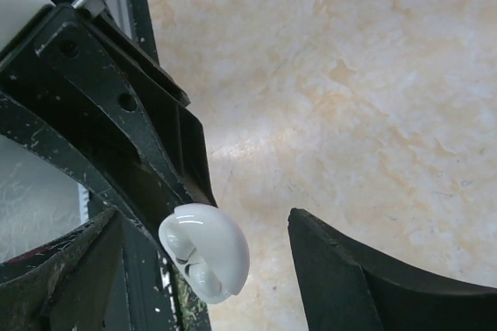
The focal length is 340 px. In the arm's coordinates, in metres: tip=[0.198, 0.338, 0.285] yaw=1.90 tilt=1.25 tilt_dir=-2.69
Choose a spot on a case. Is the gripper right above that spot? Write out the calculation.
Case: pixel (209, 250)
Where the gripper would land: (207, 215)
Error right in the picture ≈ 0.000 m
Error up in the picture ≈ -0.015 m
Picture right, in the arm's axes = (cos(yaw), sin(yaw)) = (cos(1.90), sin(1.90)) = (-0.323, 0.946)
Picture up, in the arm's axes = (-sin(yaw), cos(yaw)) = (-0.946, -0.323)
Move = error right · picture right + error up · picture up = 0.000 · (-0.323, 0.946) + (-0.015) · (-0.946, -0.323) = (0.014, 0.005) m
Goal = tip + move = (0.198, 0.338) + (0.014, 0.005) = (0.212, 0.343) m
Distance to move = √(0.014² + 0.005²) = 0.015 m
Lined up (within 0.02 m)? 0.015 < 0.02, so yes
